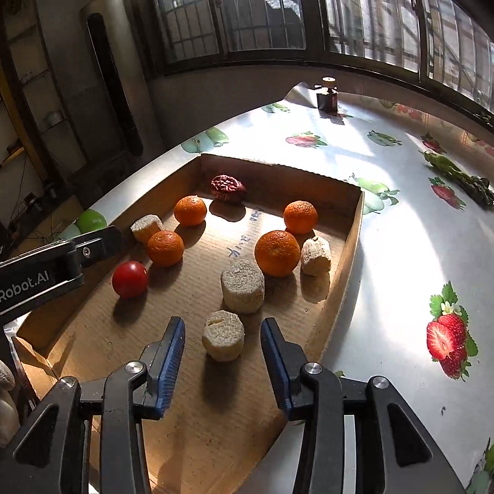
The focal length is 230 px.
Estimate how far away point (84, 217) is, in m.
0.260
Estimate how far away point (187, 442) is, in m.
0.116
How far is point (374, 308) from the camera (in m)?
0.154
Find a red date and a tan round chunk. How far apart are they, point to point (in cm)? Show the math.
Red date: pixel (227, 189), depth ≈ 23.8 cm
Tan round chunk: pixel (223, 330), depth ≈ 13.2 cm
Offset in the image plane ≈ 11.7 cm
Depth offset = 23.8 - 13.2 = 10.6 cm
Distance = sqrt(offset in the image plane^2 + depth offset^2) = sqrt(11.7^2 + 10.6^2) = 15.8 cm
